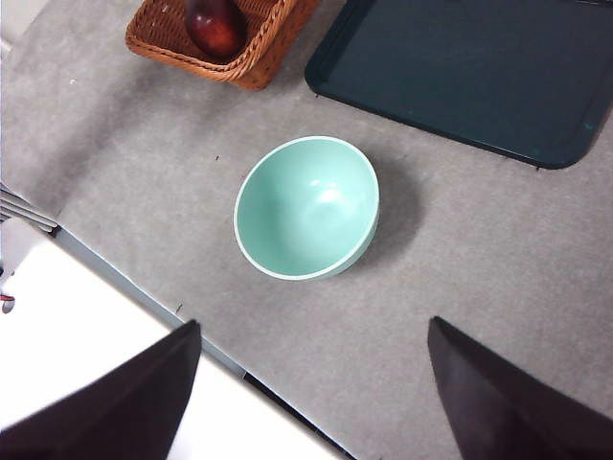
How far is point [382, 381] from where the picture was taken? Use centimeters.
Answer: about 31.9cm
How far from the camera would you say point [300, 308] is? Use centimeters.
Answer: about 36.4cm
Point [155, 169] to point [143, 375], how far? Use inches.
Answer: about 16.8in
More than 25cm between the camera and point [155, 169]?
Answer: yes
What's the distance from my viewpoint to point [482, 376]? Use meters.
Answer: about 0.089m
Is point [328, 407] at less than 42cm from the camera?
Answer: yes
